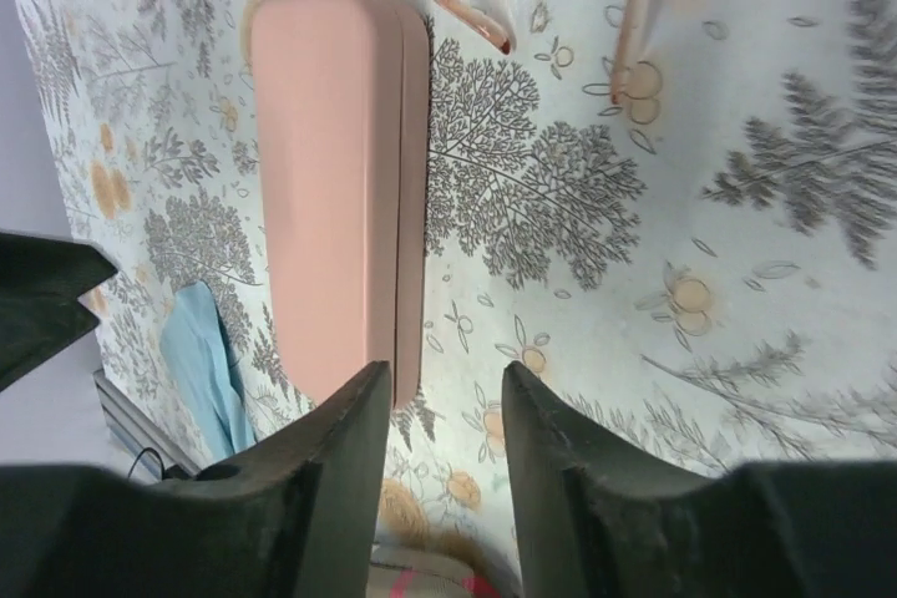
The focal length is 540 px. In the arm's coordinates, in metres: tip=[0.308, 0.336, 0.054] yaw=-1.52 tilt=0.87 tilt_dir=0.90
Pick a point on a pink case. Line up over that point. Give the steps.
Pink case: at (338, 49)
Where the gripper would land: (544, 319)
Error right in the picture ≈ -0.064 m
Error up in the picture ≈ 0.087 m
Picture right, in the arm's axes = (cos(yaw), sin(yaw)) = (cos(-1.52), sin(-1.52)) = (0.051, -0.999)
Picture up, in the arm's axes = (-sin(yaw), cos(yaw)) = (0.999, 0.051)
Move = error right × picture right + error up × picture up = -0.064 × (0.051, -0.999) + 0.087 × (0.999, 0.051) = (0.084, 0.068) m
New position = tip + move = (0.308, 0.336) + (0.084, 0.068) = (0.392, 0.404) m
Distance to move = √(0.084² + 0.068²) = 0.108 m
Lined up before the move (within 0.02 m)? 0.108 ≥ 0.02, so no
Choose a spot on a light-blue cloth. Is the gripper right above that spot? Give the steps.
Light-blue cloth: at (191, 339)
Where the gripper would land: (544, 319)
Error right in the picture ≈ -0.288 m
Error up in the picture ≈ -0.087 m
Picture right, in the arm's axes = (cos(yaw), sin(yaw)) = (cos(-1.52), sin(-1.52)) = (0.051, -0.999)
Picture up, in the arm's axes = (-sin(yaw), cos(yaw)) = (0.999, 0.051)
Move = error right × picture right + error up × picture up = -0.288 × (0.051, -0.999) + (-0.087) × (0.999, 0.051) = (-0.102, 0.283) m
New position = tip + move = (0.308, 0.336) + (-0.102, 0.283) = (0.206, 0.619) m
Distance to move = √((-0.102)² + 0.283²) = 0.301 m
Lined up (within 0.02 m)? 0.301 ≥ 0.02, so no
